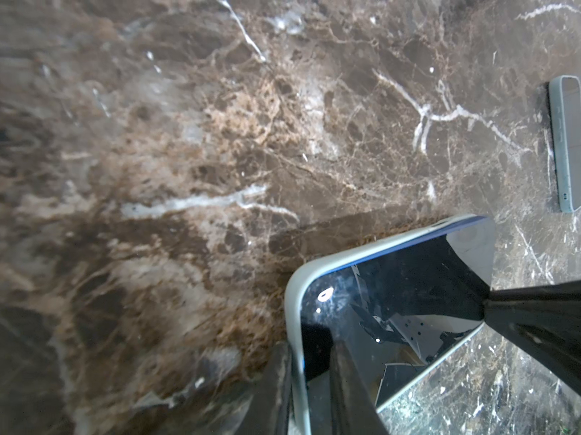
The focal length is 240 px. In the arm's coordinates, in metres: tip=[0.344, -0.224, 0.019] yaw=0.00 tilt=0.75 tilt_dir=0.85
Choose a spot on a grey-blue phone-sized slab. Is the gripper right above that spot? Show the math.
Grey-blue phone-sized slab: pixel (565, 88)
Spot straight below the gripper: (307, 358)
Offset right in the picture ≈ 0.342 m
Offset up in the picture ≈ 0.199 m
Picture right, in the arm's axes = (cos(yaw), sin(yaw)) = (cos(0.00), sin(0.00)) = (1.000, 0.000)
Picture up, in the arm's axes = (-sin(yaw), cos(yaw)) = (0.000, 1.000)
Move = offset right * picture right + offset up * picture up = 0.342 * (1.000, 0.000) + 0.199 * (0.000, 1.000) = (0.342, 0.199) m
Target = tip + move = (0.344, -0.224) + (0.342, 0.199) = (0.686, -0.025) m
Length of the move = sqrt(0.342^2 + 0.199^2) = 0.396 m
Lined up (within 0.02 m)? 0.396 >= 0.02, so no
